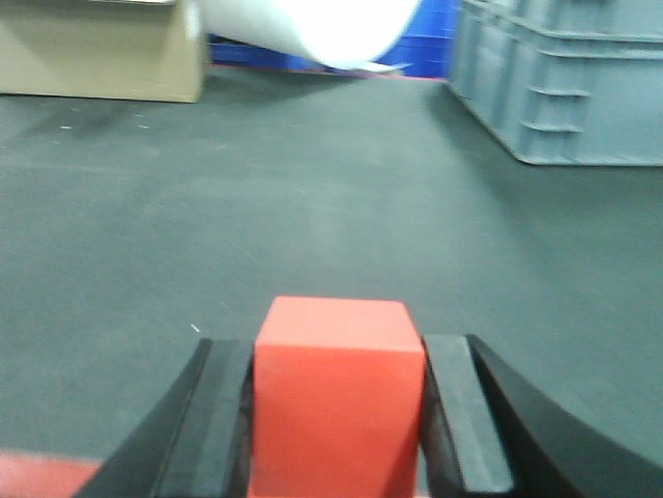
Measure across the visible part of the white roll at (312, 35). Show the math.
Physical size ≈ 50.2 cm
Edge pixels: (218, 35), (401, 35)
Size in the image = 401 - 218 = 183 px
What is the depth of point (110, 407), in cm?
43.6
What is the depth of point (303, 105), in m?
1.177
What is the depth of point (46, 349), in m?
0.491
